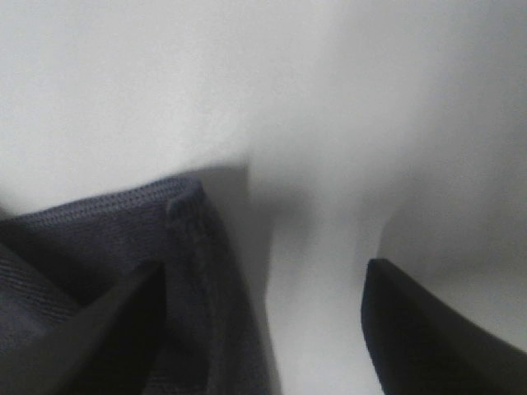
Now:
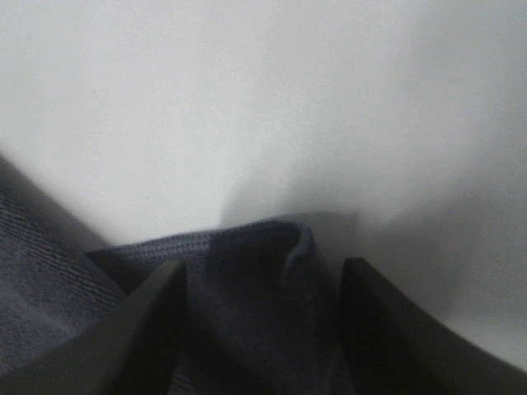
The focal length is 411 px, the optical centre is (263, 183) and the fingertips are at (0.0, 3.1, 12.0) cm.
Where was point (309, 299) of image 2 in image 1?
[197, 241]
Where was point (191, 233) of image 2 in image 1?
[93, 197]
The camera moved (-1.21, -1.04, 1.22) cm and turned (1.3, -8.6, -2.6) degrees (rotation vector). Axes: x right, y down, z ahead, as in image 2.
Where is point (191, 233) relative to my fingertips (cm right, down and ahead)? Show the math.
In image 1: (93, 197)
Lens distortion: small
Corrected for the turn = (93, 197) rotated by (-1.3, 8.6, 2.6) degrees = (161, 199)
Shift in y = 199 − 233 = -34 px
Pixels from centre = 199 − 183 = 16 px
Depth = (focal length × move down − pixels from centre × move ahead) ÷ shift = (411 × (-1.04) − 16 × 1.22) ÷ (-34) = (-427.44 − 19.52) ÷ (-34) = -446.96 ÷ (-34) = 13.1 cm
Right of the camera = (x − centre x) × depth ÷ focal length = (191 − 263) × 13.1 ÷ 411 = -2.3 cm
Down from the camera = (y − centre y) × depth ÷ focal length = (233 − 183) × 13.1 ÷ 411 = 1.6 cm
From the fingertips = (right, down, depth) − fingertips = (-2.3, 1.6, 13.1) − (0.0, 3.1, 12.0) = (-2.3, -1.5, 1.1) cm
Between the fingers? no
